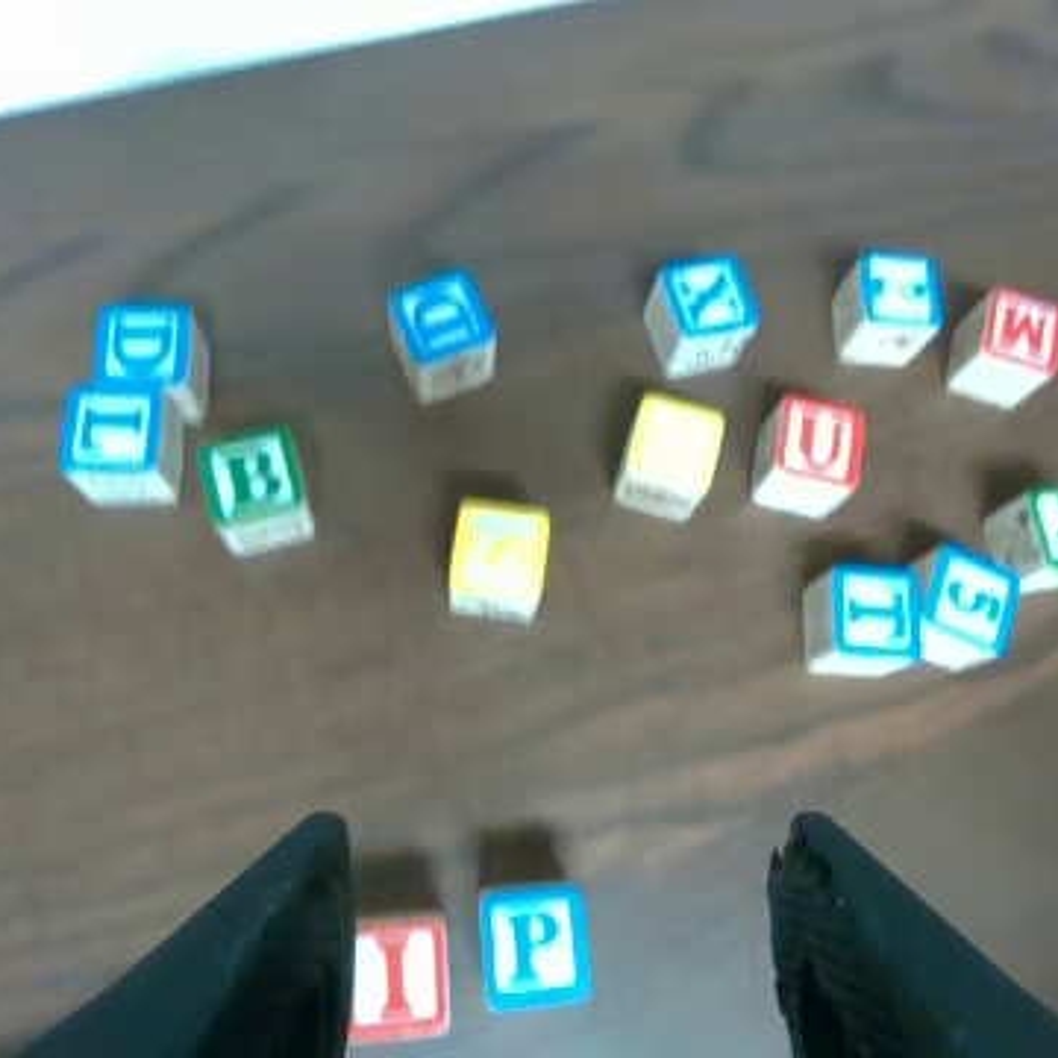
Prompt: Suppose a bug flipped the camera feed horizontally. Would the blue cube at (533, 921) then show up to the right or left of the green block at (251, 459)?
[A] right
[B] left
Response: [B] left

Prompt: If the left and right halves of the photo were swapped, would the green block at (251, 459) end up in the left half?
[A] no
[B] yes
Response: [A] no

